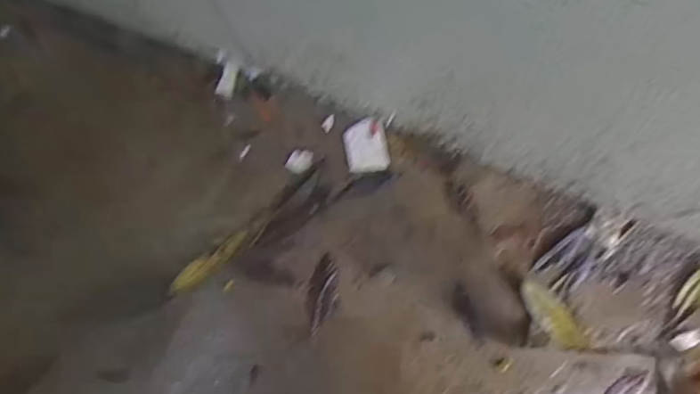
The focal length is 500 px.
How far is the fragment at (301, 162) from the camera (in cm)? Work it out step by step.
Edges: (285, 162), (313, 162)
Physical size ≈ 4.1 cm
Apparent size = 313 − 285 = 28 px
Distance from the camera = focal length × physical size / apparent size = 500 × 4.1 / 28 = 73.2 cm
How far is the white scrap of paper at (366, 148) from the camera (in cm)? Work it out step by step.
Edges: (362, 119), (372, 172)
Physical size ≈ 8.0 cm
Apparent size = √((372 − 362)² + (172 − 119)²) = 54 px
Distance from the camera = focal length × physical size / apparent size = 500 × 8.0 / 54 = 74.1 cm
